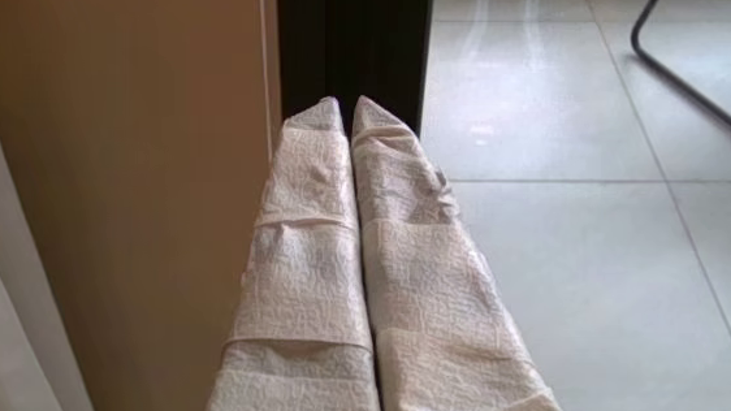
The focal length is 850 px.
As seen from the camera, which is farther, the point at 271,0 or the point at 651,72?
the point at 651,72

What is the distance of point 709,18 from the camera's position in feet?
6.589

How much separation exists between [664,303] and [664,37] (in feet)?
2.521

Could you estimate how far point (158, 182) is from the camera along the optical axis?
1.931 feet

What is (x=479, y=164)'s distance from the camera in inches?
66.42

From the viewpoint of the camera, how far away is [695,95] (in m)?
1.846

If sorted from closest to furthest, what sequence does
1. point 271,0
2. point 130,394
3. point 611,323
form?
point 271,0, point 130,394, point 611,323

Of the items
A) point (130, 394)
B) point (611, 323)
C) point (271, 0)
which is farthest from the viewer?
point (611, 323)

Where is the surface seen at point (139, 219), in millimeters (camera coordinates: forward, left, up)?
(612, 167, -11)

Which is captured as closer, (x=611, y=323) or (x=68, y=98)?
(x=68, y=98)

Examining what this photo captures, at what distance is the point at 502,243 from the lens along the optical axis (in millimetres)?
1547

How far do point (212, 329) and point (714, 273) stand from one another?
1.104m

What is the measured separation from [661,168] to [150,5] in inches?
55.11

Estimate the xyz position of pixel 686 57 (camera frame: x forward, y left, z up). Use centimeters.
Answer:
(193.6, -70.0, 32.5)

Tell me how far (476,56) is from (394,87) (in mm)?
1263

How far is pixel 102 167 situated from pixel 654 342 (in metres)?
1.094

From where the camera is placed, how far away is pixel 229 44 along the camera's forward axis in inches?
20.30

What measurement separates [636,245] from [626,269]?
0.064 metres

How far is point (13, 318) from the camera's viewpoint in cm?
50.2

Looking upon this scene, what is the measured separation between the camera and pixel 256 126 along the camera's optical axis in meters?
0.560

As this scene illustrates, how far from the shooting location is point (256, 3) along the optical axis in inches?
19.55

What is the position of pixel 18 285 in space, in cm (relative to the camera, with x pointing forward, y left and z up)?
(51.6, 21.9, -5.2)
